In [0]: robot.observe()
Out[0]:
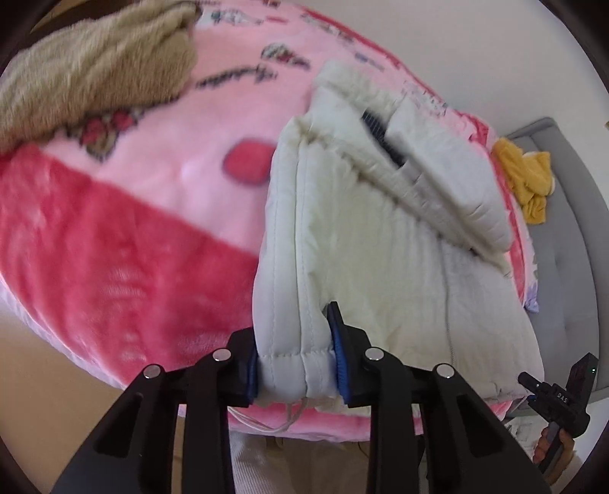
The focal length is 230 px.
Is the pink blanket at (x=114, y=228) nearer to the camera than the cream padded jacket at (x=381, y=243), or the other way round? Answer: pink blanket
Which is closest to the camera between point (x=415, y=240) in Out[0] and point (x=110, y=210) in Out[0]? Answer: point (x=110, y=210) in Out[0]
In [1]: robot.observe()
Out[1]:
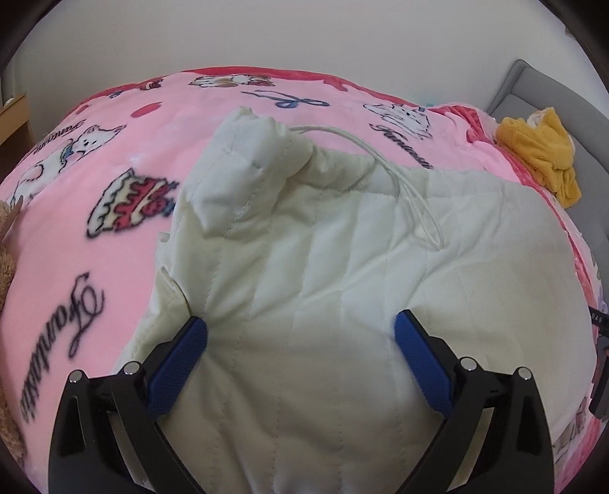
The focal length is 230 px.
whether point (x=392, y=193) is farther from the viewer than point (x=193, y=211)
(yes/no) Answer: yes
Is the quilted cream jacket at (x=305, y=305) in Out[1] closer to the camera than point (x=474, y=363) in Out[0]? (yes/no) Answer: yes
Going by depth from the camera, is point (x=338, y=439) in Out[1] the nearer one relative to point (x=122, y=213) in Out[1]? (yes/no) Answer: yes
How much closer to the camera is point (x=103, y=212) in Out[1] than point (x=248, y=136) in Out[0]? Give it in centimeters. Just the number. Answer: 6.4
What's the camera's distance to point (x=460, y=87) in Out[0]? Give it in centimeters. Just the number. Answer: 81.8
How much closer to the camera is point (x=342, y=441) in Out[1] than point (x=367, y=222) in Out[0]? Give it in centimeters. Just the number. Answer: 14.1
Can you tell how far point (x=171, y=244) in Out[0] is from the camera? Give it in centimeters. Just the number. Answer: 17.0
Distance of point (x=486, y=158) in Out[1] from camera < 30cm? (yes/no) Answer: no
